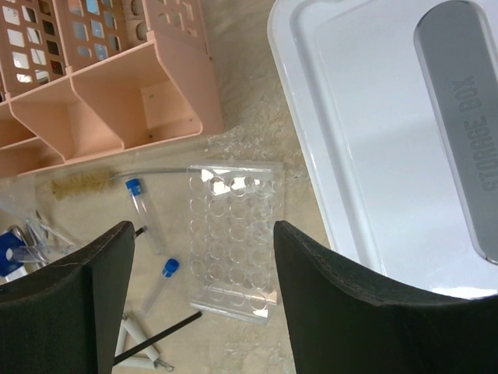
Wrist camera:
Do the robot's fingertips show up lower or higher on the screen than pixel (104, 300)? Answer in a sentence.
The robot's fingertips are higher in the camera image.
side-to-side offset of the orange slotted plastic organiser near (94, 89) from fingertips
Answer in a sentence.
Centering the tool tip on the orange slotted plastic organiser calls for a sideways translation of 9.1 cm left.
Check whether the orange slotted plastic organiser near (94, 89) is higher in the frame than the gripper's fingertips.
Yes.
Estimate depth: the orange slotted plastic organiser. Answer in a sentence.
The camera is separated from the orange slotted plastic organiser by 27.8 cm.
